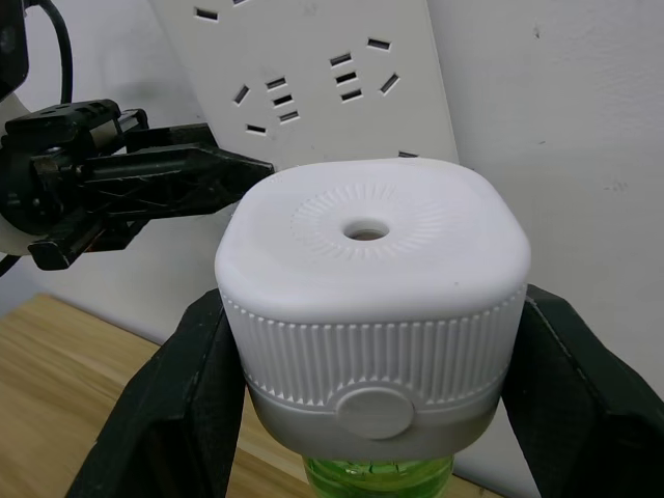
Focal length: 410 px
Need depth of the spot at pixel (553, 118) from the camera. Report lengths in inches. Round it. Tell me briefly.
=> The spot at pixel (553, 118) is at a depth of 7 in.
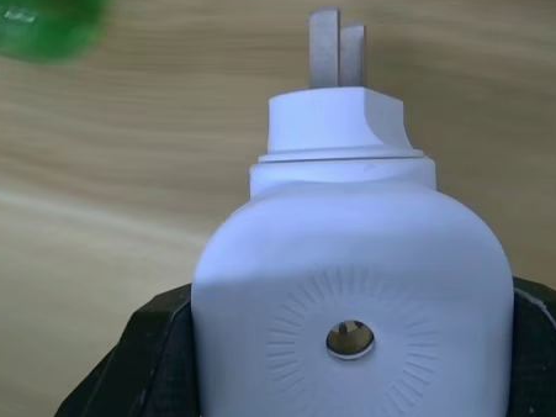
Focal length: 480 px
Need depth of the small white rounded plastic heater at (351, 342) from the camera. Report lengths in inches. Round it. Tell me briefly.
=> The small white rounded plastic heater at (351, 342) is at a depth of 3 in.
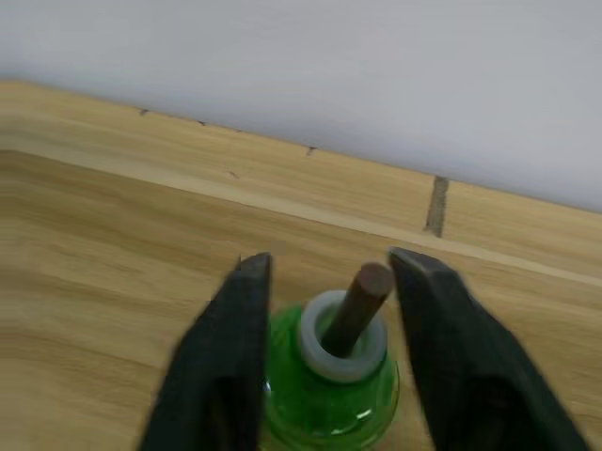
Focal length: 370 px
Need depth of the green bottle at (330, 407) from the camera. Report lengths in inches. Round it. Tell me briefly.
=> The green bottle at (330, 407) is at a depth of 3 in.
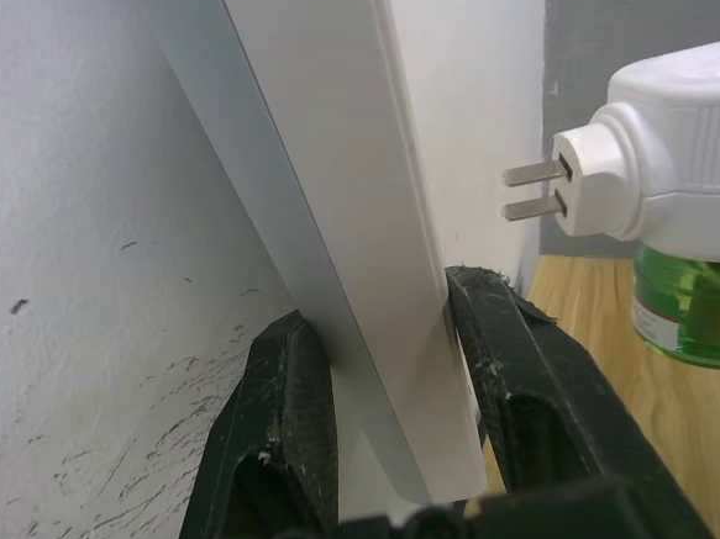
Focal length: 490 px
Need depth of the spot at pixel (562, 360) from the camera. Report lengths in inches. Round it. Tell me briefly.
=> The spot at pixel (562, 360) is at a depth of 3 in.
